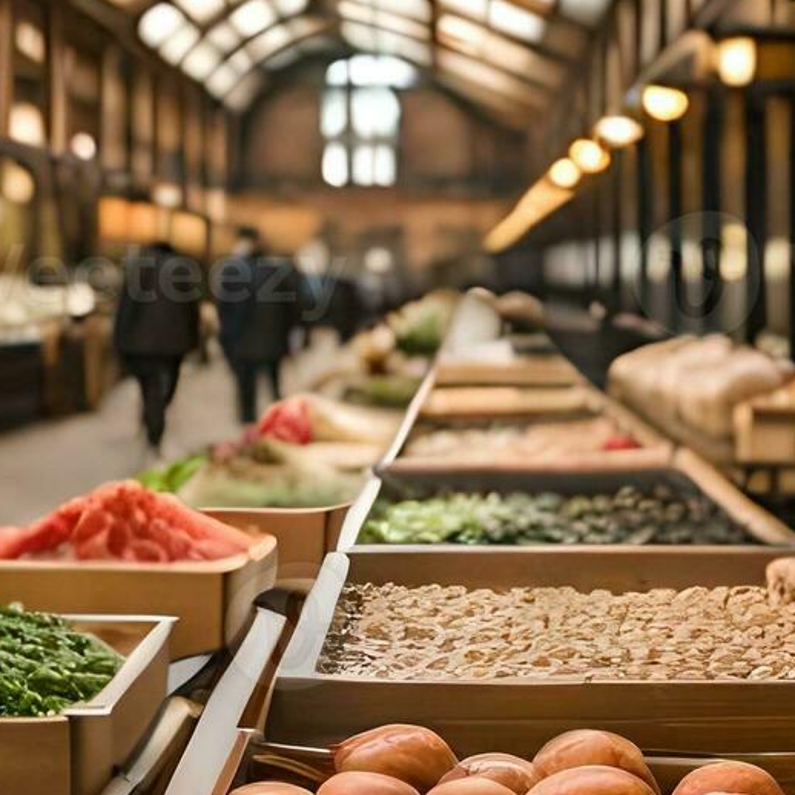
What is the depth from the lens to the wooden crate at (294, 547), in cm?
373.2
